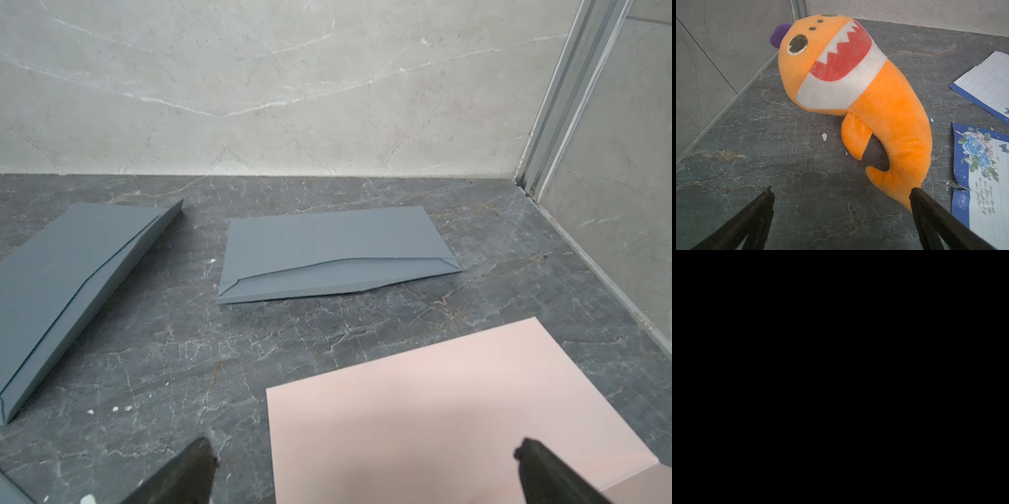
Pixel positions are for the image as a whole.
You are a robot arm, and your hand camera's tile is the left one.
* **remaining end effector advance to the pink envelope at (448, 405) (inches):** 3.3
* **the pink envelope at (448, 405) sideways correction (inches; use signs: + is right):** 1.9
